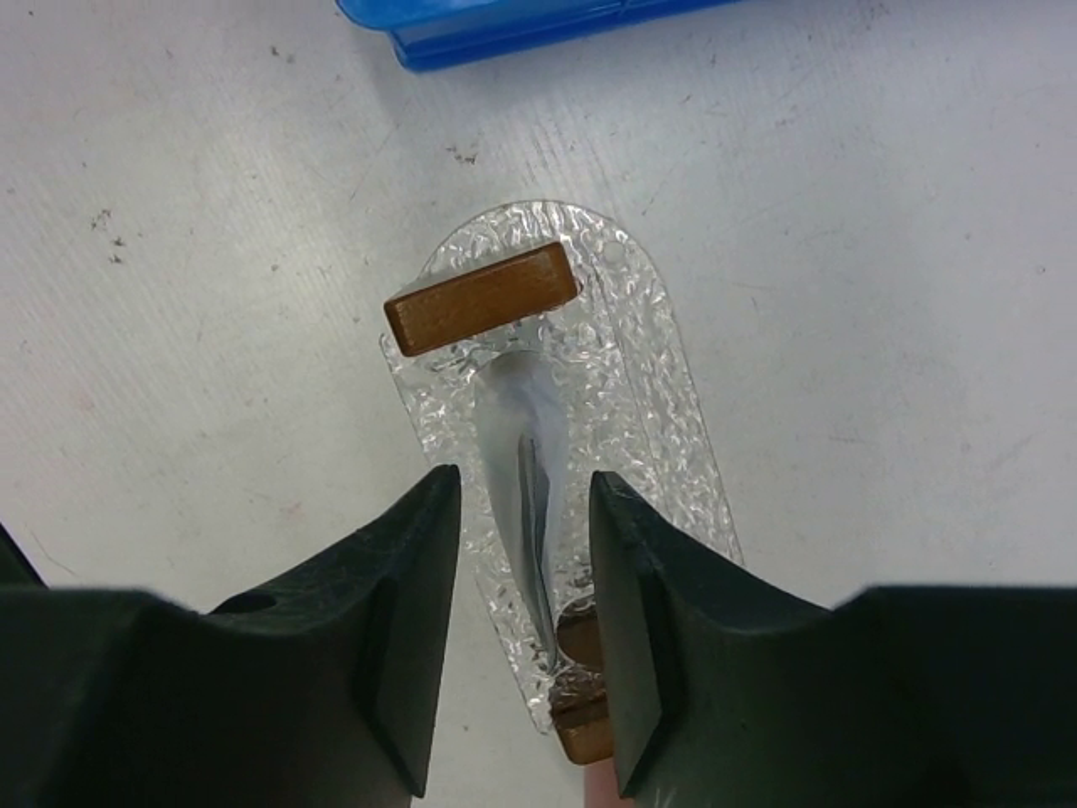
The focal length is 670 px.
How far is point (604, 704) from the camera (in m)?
0.254
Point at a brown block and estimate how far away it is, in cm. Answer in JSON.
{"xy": [517, 287], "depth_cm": 20.4}
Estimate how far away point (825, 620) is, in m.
0.040
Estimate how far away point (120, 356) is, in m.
0.287
